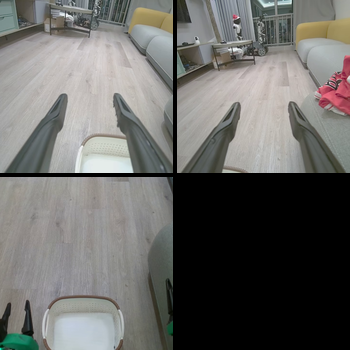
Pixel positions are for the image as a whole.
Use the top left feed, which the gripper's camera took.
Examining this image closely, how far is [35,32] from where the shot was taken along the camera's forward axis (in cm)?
211.9

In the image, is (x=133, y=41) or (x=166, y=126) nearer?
(x=166, y=126)

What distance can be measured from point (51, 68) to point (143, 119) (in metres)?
0.902

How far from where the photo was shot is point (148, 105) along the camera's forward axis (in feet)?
2.842

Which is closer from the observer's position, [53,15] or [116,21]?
[53,15]

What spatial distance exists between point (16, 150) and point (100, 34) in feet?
9.018

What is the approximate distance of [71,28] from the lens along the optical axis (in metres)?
2.352

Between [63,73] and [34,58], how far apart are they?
0.428 m

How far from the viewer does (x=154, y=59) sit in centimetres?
139.7

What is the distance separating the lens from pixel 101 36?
8.325 feet

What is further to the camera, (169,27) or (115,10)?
(115,10)

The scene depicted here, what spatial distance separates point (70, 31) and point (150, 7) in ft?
7.562

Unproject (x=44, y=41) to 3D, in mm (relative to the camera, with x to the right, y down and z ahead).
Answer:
(-639, -696, 1806)

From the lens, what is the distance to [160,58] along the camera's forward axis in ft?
4.163

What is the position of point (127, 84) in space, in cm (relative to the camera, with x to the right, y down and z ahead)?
(37.9, -1.8, 107.7)

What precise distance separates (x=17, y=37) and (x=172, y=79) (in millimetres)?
2111

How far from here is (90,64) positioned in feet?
4.380

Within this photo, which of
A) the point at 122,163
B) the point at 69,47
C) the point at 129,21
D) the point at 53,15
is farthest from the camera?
the point at 129,21

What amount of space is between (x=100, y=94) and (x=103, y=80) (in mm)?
219

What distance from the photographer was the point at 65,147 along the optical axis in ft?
1.858

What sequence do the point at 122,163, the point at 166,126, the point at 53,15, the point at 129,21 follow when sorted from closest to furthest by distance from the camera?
the point at 122,163
the point at 166,126
the point at 53,15
the point at 129,21

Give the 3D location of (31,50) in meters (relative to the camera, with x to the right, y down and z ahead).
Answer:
(-0.668, -0.435, 1.443)

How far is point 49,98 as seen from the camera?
2.688 feet
